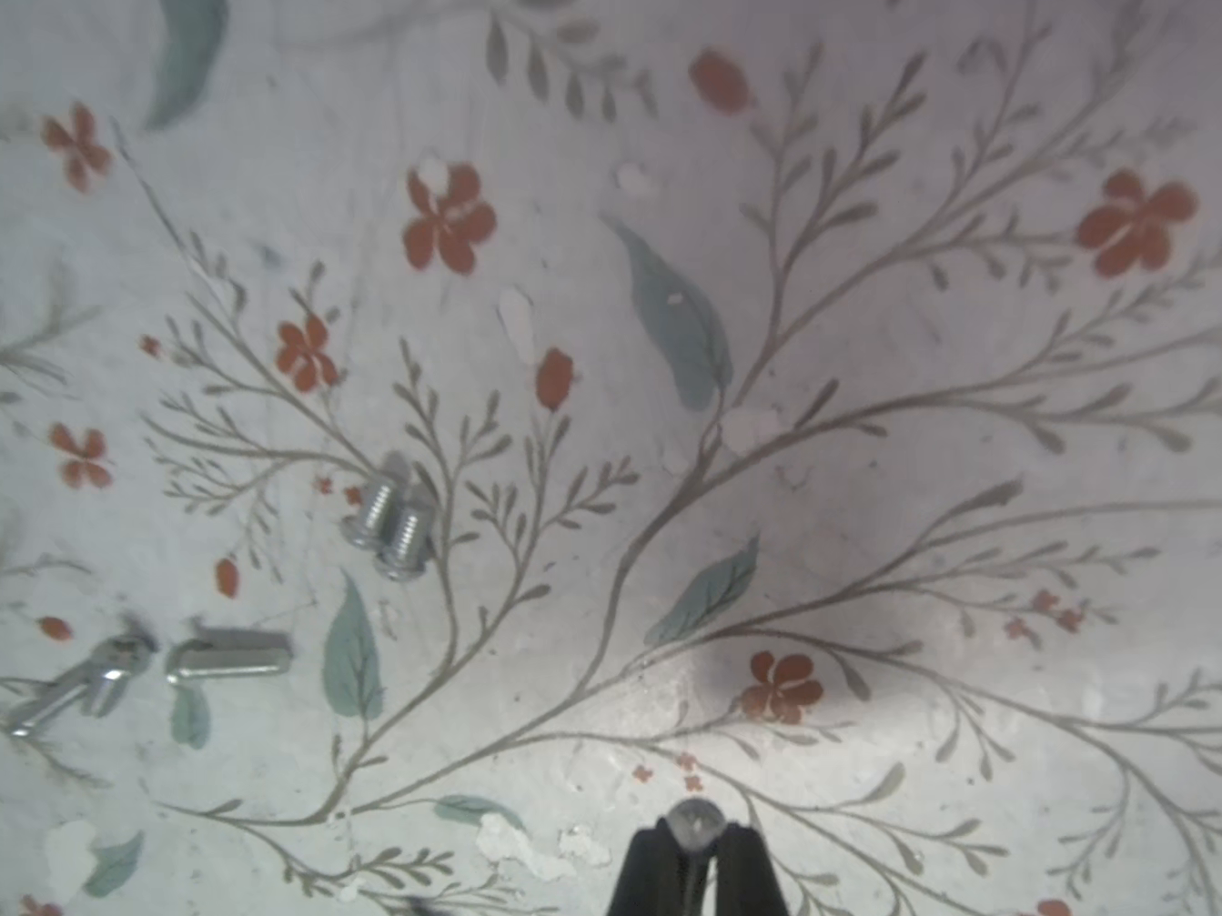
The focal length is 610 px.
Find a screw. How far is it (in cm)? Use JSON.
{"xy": [359, 528], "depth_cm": 11.4}
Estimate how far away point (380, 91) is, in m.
0.100
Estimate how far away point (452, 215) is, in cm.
10.3
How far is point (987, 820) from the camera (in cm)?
12.1
